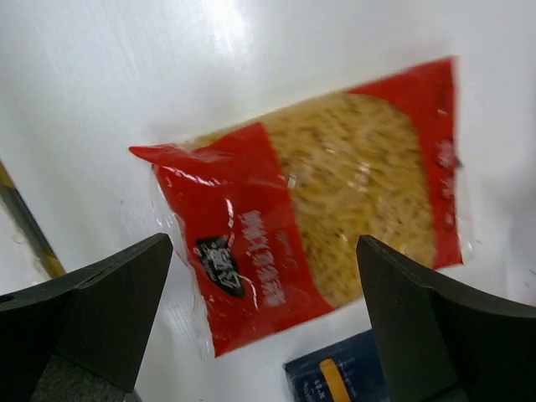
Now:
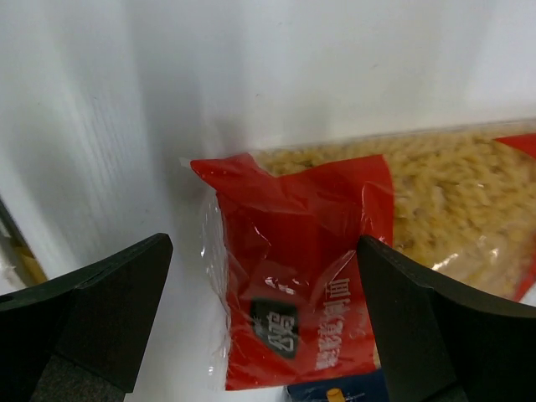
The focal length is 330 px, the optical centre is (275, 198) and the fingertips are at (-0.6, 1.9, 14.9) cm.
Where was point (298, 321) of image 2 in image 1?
[232, 253]
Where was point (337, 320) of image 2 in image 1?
[264, 249]
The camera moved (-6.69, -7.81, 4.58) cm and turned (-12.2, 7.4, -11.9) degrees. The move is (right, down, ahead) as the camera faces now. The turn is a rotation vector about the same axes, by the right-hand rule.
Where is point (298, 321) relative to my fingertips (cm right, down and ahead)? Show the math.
Match in image 1: (232, 253)
Lens distortion: small
With the camera's turn undone = (232, 253) rotated by (12.2, -7.4, 11.9) degrees = (185, 168)
Parallax in y = 168 - 321 = -153 px
Pixels from centre = 168 - 198 = -30 px
Depth = (focal length × move down - pixels from centre × move ahead) / parallax = (330 × (-7.81) - (-30) × 4.58) / (-153) = (-2577.3 - (-137.4)) / (-153) = -2439.9 / (-153) = 15.9 cm
Right of the camera = (x - centre x) × depth / focal length = (298 - 275) × 15.9 / 330 = 1.1 cm
Down from the camera = (y - centre y) × depth / focal length = (321 - 198) × 15.9 / 330 = 5.9 cm
Offset = (right, down, depth) - fingertips = (1.1, 5.9, 15.9) - (-0.6, 1.9, 14.9) = (1.7, 4.0, 1.0) cm
Would the fingertips close on that exact spot? no
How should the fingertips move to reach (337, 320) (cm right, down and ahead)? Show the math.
Match in image 1: (264, 249)
Lens distortion: small
With the camera's turn undone = (264, 249) rotated by (12.2, -7.4, 11.9) degrees = (218, 171)
Parallax in y = 171 - 320 = -149 px
Pixels from centre = 171 - 198 = -27 px
Depth = (focal length × move down - pixels from centre × move ahead) / parallax = (330 × (-7.81) - (-27) × 4.58) / (-149) = (-2577.3 - (-123.66)) / (-149) = -2453.64 / (-149) = 16.5 cm
Right of the camera = (x - centre x) × depth / focal length = (337 - 275) × 16.5 / 330 = 3.1 cm
Down from the camera = (y - centre y) × depth / focal length = (320 - 198) × 16.5 / 330 = 6.1 cm
Offset = (right, down, depth) - fingertips = (3.1, 6.1, 16.5) - (-0.6, 1.9, 14.9) = (3.7, 4.2, 1.6) cm
Would the fingertips close on that exact spot? no
